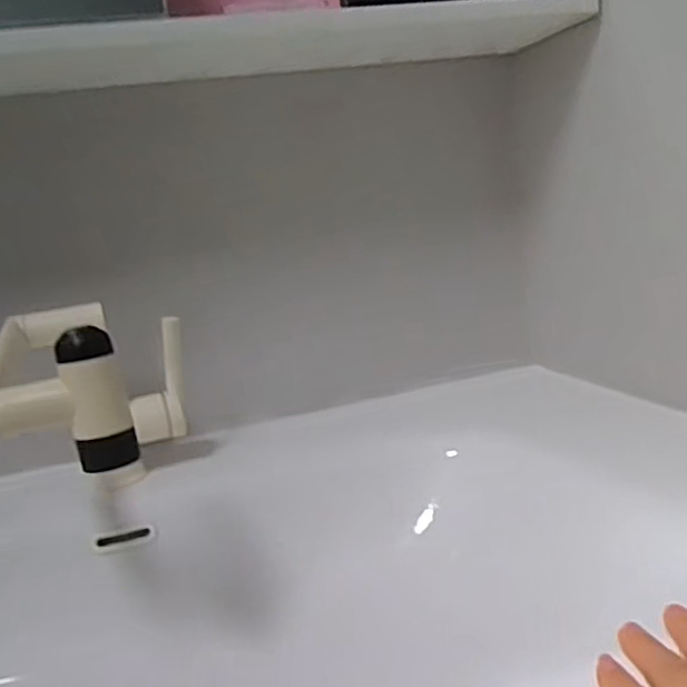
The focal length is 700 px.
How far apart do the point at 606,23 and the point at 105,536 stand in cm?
58.3

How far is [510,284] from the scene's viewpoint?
760 millimetres

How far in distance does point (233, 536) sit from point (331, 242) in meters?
0.31

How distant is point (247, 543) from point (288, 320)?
22.8 cm

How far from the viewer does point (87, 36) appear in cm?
50.6

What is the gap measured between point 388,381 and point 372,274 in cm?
11.2

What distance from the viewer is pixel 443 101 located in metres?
0.72

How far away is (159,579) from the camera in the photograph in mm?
539

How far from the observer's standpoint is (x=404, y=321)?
73.8cm

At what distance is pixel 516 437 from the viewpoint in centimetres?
59.3

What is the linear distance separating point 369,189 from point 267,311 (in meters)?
0.16

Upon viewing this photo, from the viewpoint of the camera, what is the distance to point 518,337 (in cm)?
75.3

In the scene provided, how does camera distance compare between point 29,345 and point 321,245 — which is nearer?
point 29,345

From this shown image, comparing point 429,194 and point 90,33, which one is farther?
point 429,194

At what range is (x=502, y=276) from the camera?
2.488 feet

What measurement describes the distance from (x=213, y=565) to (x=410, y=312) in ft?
1.09

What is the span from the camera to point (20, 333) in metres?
0.53

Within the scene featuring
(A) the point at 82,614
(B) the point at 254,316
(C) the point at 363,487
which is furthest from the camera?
(A) the point at 82,614

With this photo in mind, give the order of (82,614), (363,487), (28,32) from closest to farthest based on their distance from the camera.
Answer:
1. (28,32)
2. (363,487)
3. (82,614)

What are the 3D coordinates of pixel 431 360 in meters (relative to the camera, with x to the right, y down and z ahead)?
(0.093, 0.019, 0.740)

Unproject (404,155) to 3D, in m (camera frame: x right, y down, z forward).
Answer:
(0.062, -0.189, 0.727)

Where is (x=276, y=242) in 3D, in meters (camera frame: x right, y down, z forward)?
(-0.066, -0.099, 0.697)

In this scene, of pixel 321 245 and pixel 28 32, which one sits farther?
pixel 321 245
